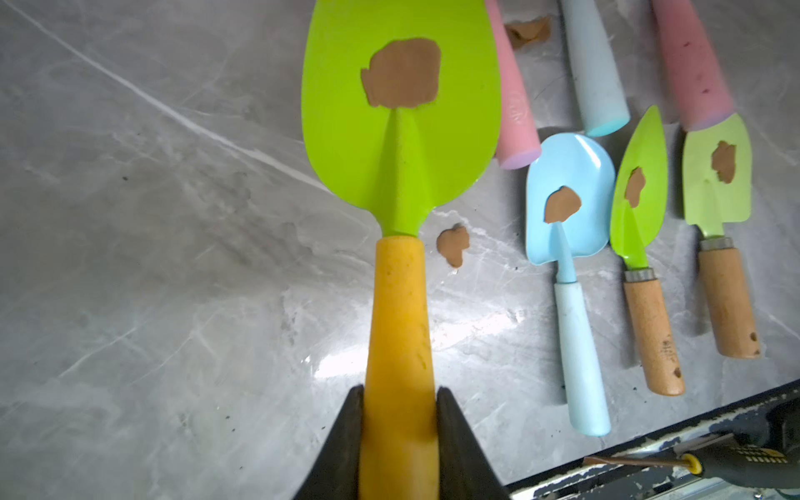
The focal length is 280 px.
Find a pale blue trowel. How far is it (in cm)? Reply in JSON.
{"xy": [573, 163], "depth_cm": 20.1}
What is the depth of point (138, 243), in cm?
17.0
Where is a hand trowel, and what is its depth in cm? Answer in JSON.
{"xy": [718, 155], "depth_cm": 23.2}
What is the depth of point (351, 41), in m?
0.099
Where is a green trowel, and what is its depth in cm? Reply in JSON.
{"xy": [640, 193], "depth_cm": 22.1}
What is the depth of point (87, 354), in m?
0.169
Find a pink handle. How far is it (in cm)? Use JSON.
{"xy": [698, 86], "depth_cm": 19.4}
